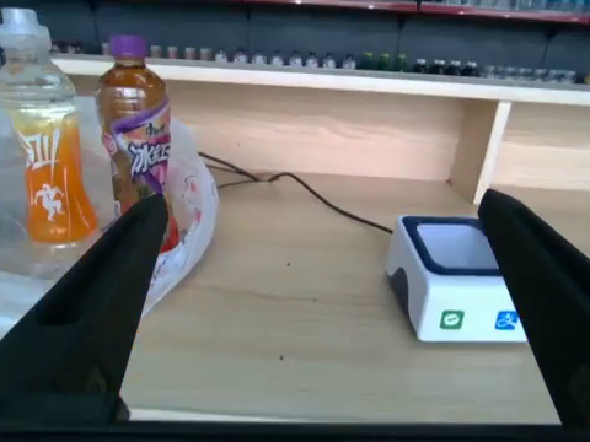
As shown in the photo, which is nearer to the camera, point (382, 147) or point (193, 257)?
point (193, 257)

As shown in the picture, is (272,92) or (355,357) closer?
(355,357)

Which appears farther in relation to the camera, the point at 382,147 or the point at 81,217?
the point at 382,147

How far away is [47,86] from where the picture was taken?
0.355 meters

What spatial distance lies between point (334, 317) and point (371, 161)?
16.04 inches

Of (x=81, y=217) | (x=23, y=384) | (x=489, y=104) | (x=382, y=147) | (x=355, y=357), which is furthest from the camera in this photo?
(x=382, y=147)

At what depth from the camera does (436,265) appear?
33.9 cm

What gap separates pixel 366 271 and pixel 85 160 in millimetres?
345

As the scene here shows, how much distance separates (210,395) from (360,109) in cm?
52.5

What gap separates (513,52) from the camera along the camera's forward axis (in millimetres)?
1957

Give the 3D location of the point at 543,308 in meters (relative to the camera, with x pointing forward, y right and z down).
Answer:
(0.091, 0.057, 0.020)

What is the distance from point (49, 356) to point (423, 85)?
57.6 cm

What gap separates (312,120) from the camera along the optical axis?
68.0 centimetres

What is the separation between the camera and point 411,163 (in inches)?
27.96

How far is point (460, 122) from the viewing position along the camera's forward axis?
0.668 meters

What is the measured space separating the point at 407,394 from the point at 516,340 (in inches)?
4.64

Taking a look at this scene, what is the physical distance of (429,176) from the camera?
0.718 meters

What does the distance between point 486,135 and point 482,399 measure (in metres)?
0.429

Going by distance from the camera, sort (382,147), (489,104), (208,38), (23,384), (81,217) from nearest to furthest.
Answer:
(23,384) < (81,217) < (489,104) < (382,147) < (208,38)

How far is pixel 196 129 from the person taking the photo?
68.1cm

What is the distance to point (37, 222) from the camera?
1.311 feet

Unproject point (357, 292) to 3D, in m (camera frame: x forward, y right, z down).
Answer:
(0.403, 0.062, 0.073)

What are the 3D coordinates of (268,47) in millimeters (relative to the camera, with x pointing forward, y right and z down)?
(1946, -130, -849)
